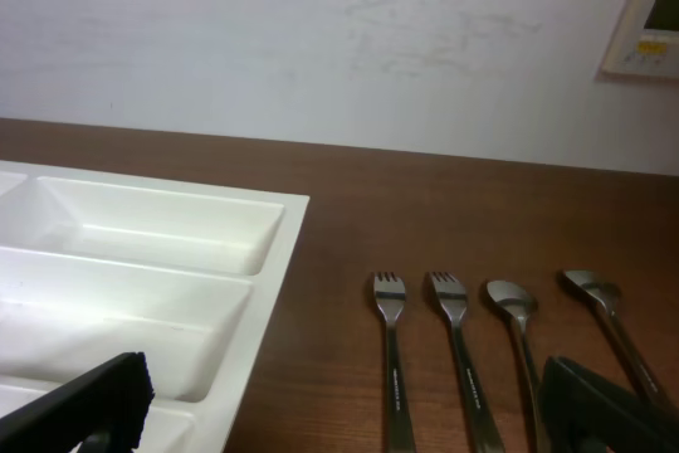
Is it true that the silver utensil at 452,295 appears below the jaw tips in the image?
no
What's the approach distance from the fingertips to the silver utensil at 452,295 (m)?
0.22 m
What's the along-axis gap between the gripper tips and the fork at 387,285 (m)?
0.23 m
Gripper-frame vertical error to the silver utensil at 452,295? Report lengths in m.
down: 0.13 m
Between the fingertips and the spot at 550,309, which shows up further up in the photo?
the spot at 550,309
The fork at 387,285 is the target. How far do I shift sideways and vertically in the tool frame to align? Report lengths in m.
right: 0.04 m / down: 0.12 m
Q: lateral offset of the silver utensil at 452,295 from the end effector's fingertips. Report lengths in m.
right: 0.09 m
